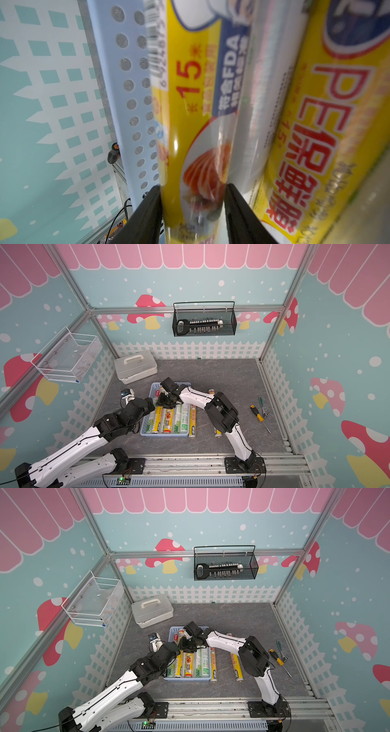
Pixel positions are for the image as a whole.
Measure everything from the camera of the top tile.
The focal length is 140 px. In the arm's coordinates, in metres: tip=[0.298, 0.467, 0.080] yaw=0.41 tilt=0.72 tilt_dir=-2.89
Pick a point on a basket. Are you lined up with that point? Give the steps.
Basket: pixel (126, 101)
Spot straight below the gripper: (192, 196)
Error right in the picture ≈ -0.070 m
Error up in the picture ≈ 0.053 m
Picture right, in the arm's axes = (cos(yaw), sin(yaw)) = (cos(0.41), sin(0.41)) = (0.917, 0.399)
Picture up, in the arm's axes = (-sin(yaw), cos(yaw)) = (-0.399, 0.917)
Move = error right × picture right + error up × picture up = -0.070 × (0.917, 0.399) + 0.053 × (-0.399, 0.917) = (-0.085, 0.021) m
Target = tip + move = (0.298, 0.467) + (-0.085, 0.021) = (0.213, 0.488) m
Distance to move = √((-0.085)² + 0.021²) = 0.088 m
Lined up (within 0.02 m)? 0.088 ≥ 0.02, so no
